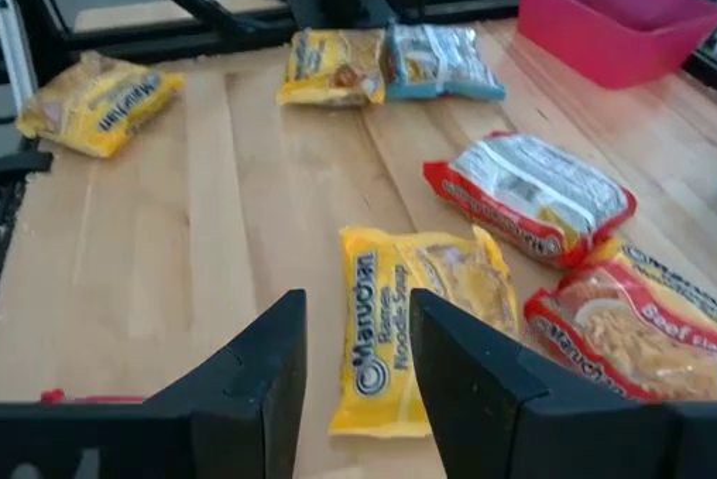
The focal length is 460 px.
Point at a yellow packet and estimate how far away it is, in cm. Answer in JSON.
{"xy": [333, 75], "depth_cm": 46.9}
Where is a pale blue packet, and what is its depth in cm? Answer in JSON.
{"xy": [434, 62], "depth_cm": 48.2}
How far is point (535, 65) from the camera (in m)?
0.546
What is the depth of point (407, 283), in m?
0.292
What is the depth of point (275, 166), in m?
0.432
